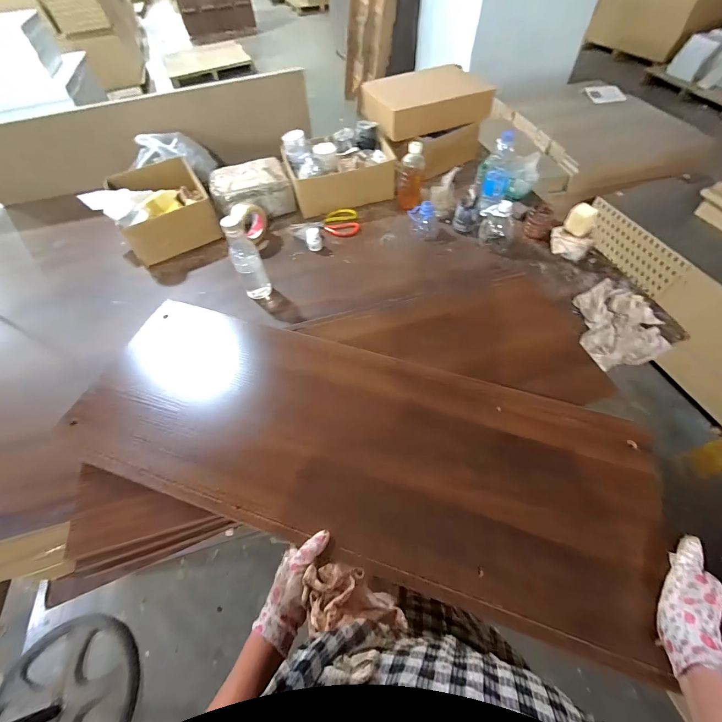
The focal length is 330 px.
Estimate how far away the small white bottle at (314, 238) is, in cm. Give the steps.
Edge pixels: (310, 226), (317, 252)
Physical span ≈ 7.6 cm
Span in the image = √((317 - 310)² + (252 - 226)²) = 27 px
Depth = focal length × physical span / span in the image = 330 × 7.6 / 27 = 92.9 cm
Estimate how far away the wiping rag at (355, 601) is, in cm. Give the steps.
Edge pixels: (301, 599), (396, 599)
Physical span ≈ 11.7 cm
Span in the image = 396 - 301 = 95 px
Depth = focal length × physical span / span in the image = 330 × 11.7 / 95 = 40.6 cm
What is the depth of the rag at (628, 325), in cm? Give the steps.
Edge pixels: (597, 282), (645, 363)
Physical span ≈ 21.7 cm
Span in the image = √((645 - 597)² + (363 - 282)²) = 94 px
Depth = focal length × physical span / span in the image = 330 × 21.7 / 94 = 76.2 cm
